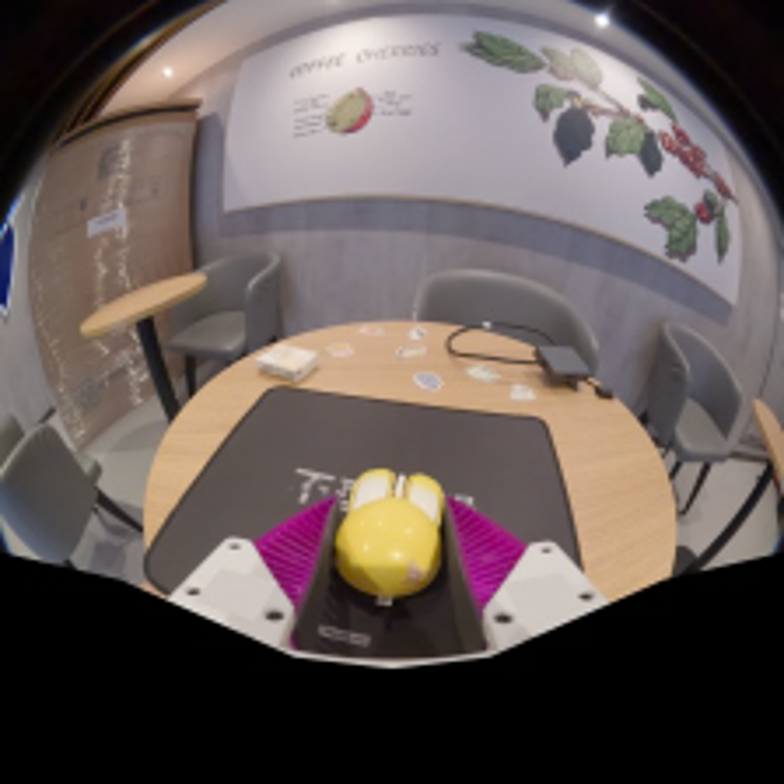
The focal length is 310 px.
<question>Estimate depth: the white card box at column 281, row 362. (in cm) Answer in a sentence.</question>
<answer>The range from the camera to the white card box at column 281, row 362 is 35.1cm.</answer>
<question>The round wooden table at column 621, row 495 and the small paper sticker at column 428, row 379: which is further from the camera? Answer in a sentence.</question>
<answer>Checking the round wooden table at column 621, row 495 against the small paper sticker at column 428, row 379, the farther from the camera turns out to be the small paper sticker.</answer>
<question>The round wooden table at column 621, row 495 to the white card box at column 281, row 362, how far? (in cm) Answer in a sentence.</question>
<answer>The real-world distance between the round wooden table at column 621, row 495 and the white card box at column 281, row 362 is approximately 39.6cm.</answer>
